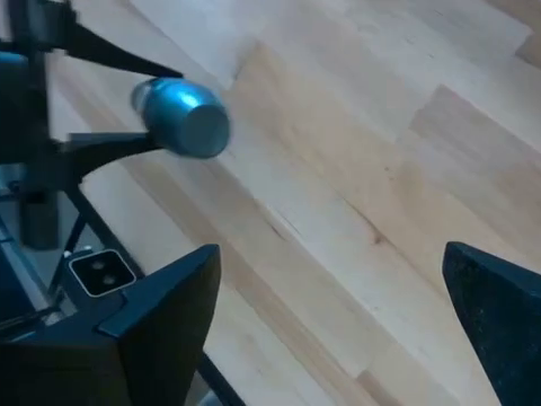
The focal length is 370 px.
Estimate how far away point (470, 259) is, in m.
0.093
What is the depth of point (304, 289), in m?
0.258
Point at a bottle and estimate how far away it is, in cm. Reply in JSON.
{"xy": [182, 115], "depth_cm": 20.1}
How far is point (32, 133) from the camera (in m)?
0.198
